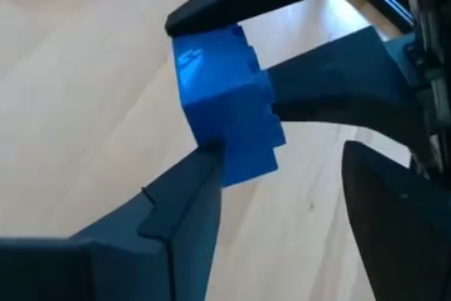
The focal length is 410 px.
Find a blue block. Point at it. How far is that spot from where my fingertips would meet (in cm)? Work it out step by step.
Where the fingertips would meet: pixel (278, 163), depth ≈ 11.0 cm
Blue block: pixel (221, 80), depth ≈ 11.4 cm
Ahead = object depth - fingertip depth = 11.4 - 11.0 = 0.4 cm
Right of the fingertips ≈ -1.5 cm
Down from the fingertips ≈ -2.2 cm
Straight-line distance = √(ahead² + right² + down²) = √(0.4² + (-1.5)² + (-2.2)²) = 2.7 cm
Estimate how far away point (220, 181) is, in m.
0.10
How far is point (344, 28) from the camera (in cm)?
58.7
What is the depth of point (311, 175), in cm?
44.2
